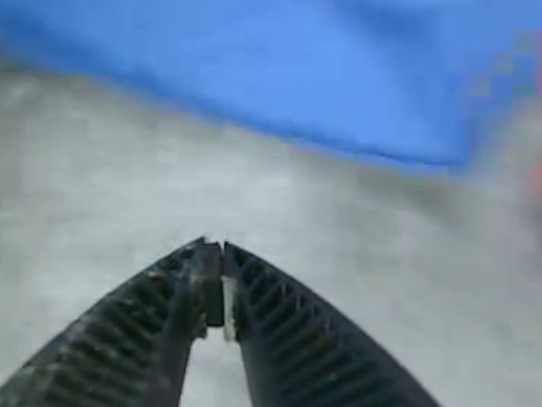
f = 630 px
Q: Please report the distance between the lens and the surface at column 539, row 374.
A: approximately 7.9 in
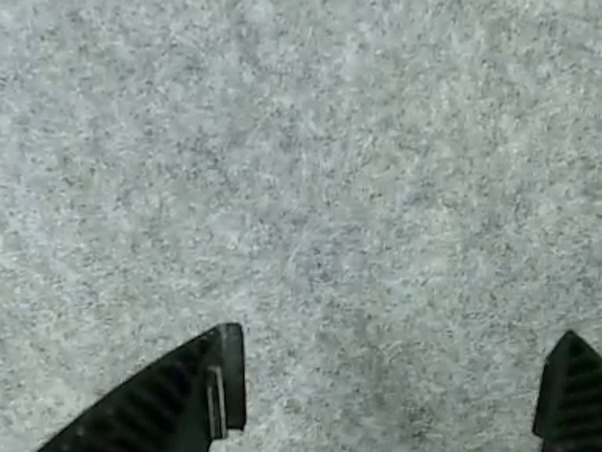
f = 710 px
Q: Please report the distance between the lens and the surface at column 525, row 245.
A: approximately 7.3 in
